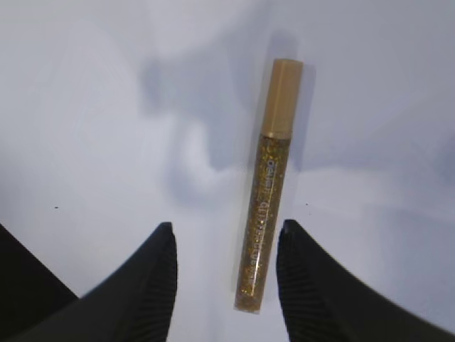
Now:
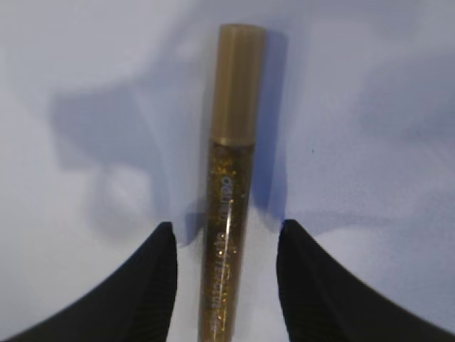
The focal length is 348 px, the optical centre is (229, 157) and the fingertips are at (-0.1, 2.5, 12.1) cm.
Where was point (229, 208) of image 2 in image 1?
[271, 183]
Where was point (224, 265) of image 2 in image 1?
[263, 228]
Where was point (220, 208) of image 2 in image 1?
[264, 183]
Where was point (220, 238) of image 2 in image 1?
[262, 207]
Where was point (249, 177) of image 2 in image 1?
[286, 162]
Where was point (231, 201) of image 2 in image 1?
[273, 178]
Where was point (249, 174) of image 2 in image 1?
[286, 160]
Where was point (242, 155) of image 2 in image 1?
[282, 146]
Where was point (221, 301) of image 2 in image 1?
[259, 258]
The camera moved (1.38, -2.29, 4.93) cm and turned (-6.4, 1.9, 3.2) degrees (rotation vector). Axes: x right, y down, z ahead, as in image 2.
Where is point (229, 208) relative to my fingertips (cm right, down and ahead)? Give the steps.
In image 1: (271, 183)
Lens distortion: small
With the camera's turn undone = (271, 183) rotated by (6.4, -1.9, -3.2) degrees = (260, 142)
Parallax in y = 142 - 208 = -66 px
Pixels from centre = 142 - 157 = -15 px
Depth = (focal length * move down - pixels from centre * move ahead) / parallax = (348 * (-2.29) - (-15) * 4.93) / (-66) = (-796.92 - (-73.95)) / (-66) = -722.97 / (-66) = 11.0 cm
Right of the camera = (x - centre x) * depth / focal length = (229 - 229) * 11.0 / 348 = 0.0 cm
Down from the camera = (y - centre y) * depth / focal length = (208 - 157) * 11.0 / 348 = 1.6 cm
Offset = (right, down, depth) - fingertips = (0.0, 1.6, 11.0) - (-0.1, 2.5, 12.1) = (0.1, -0.9, -1.1) cm
Between the fingers? maybe
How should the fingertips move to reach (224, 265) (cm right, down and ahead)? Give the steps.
In image 1: (263, 228)
Lens distortion: small
With the camera's turn undone = (263, 228) rotated by (6.4, -1.9, -3.2) degrees = (254, 186)
Parallax in y = 186 - 265 = -79 px
Pixels from centre = 186 - 157 = 29 px
Depth = (focal length * move down - pixels from centre * move ahead) / parallax = (348 * (-2.29) - 29 * 4.93) / (-79) = (-796.92 - 142.97) / (-79) = -939.89 / (-79) = 11.9 cm
Right of the camera = (x - centre x) * depth / focal length = (224 - 229) * 11.9 / 348 = -0.2 cm
Down from the camera = (y - centre y) * depth / focal length = (265 - 157) * 11.9 / 348 = 3.7 cm
Offset = (right, down, depth) - fingertips = (-0.2, 3.7, 11.9) - (-0.1, 2.5, 12.1) = (-0.1, 1.2, -0.2) cm
Between the fingers? yes
